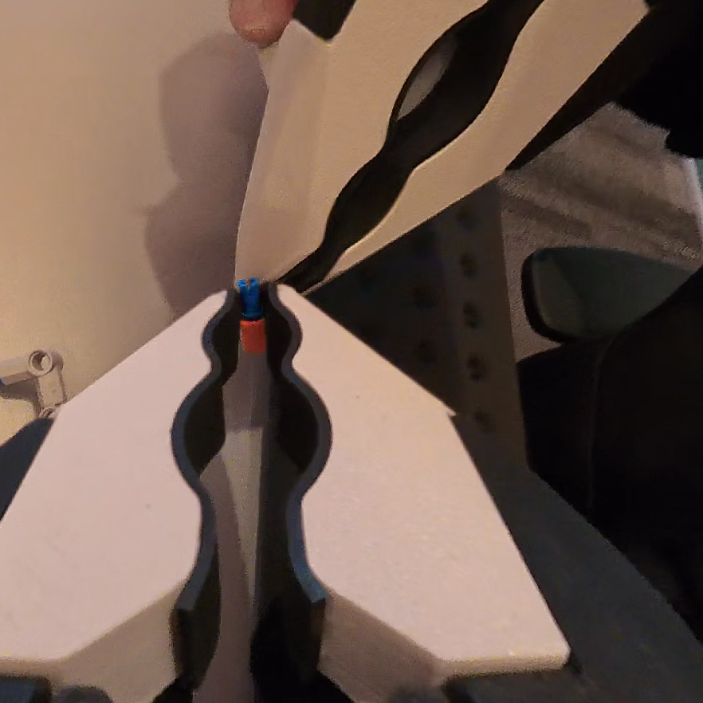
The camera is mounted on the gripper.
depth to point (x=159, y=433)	8.8 centimetres
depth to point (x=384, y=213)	14.5 centimetres
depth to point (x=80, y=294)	18.9 centimetres
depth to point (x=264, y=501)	19.8 centimetres
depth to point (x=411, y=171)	14.1 centimetres
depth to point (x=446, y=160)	14.3 centimetres
